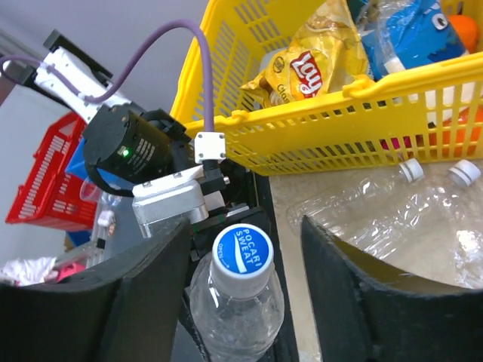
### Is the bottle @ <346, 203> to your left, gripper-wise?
Nope.

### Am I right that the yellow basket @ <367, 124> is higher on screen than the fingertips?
Yep.

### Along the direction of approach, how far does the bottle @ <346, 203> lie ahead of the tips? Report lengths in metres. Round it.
0.22 m.

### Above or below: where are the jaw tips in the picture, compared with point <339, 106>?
Below.

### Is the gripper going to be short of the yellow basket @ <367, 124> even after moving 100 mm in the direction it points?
Yep.

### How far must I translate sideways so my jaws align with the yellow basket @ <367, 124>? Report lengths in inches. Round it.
Right: 6 in.

